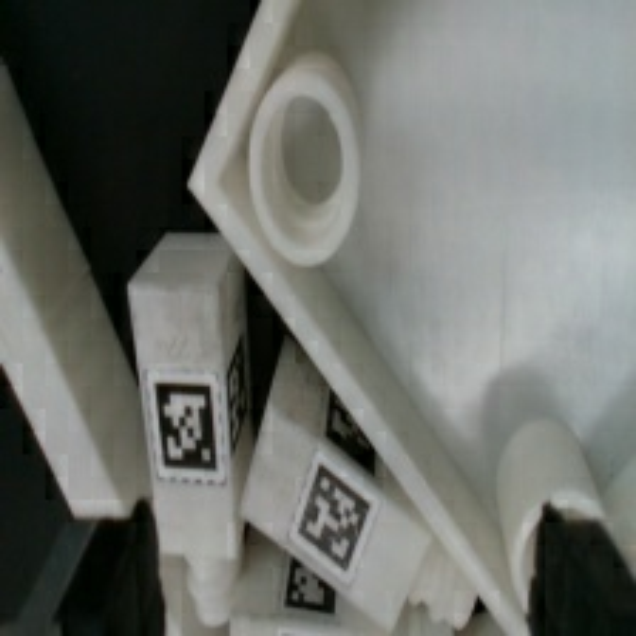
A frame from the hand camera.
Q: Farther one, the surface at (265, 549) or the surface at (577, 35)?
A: The surface at (265, 549)
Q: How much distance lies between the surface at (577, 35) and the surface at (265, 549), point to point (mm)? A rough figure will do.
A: 159 mm
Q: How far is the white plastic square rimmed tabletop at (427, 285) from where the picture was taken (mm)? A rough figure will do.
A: 165 mm
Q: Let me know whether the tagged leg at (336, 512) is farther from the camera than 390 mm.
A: No
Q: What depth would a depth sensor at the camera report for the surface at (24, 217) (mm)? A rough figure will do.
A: 158 mm
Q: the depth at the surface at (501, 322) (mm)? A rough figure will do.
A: 165 mm
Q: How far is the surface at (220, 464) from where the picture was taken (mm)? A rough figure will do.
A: 161 mm
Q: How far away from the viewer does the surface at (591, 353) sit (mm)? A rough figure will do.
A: 164 mm
